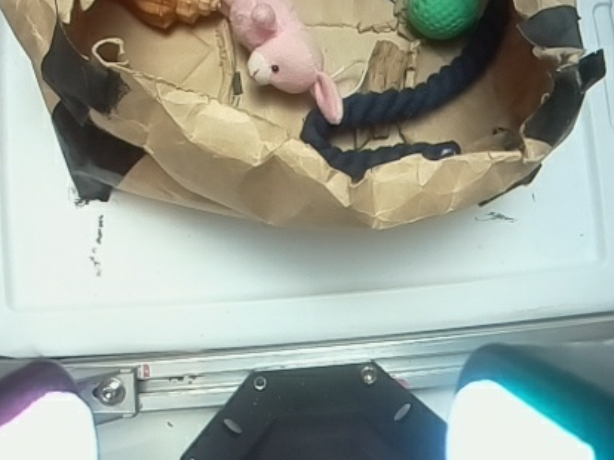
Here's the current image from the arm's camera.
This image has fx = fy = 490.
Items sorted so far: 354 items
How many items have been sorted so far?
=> So far, 354 items have been sorted.
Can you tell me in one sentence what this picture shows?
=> A crumpled brown paper bag or container with black tape on it sits on a white surface, holding a pink plush toy, a dark rope, a green textured ball and an orange ridged object, with parts of a gripper at the bottom of the view.
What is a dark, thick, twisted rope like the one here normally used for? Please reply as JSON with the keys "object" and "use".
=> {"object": "rope", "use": "tying, pulling or securing things"}
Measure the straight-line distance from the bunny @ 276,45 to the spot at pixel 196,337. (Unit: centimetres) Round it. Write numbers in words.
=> Eighteen centimetres
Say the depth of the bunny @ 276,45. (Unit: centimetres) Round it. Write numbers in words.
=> Twenty-six centimetres
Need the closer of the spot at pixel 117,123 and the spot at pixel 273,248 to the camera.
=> The spot at pixel 117,123
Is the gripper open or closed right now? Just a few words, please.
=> It looks open.
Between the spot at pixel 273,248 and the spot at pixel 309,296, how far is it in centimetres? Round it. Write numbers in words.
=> Four centimetres
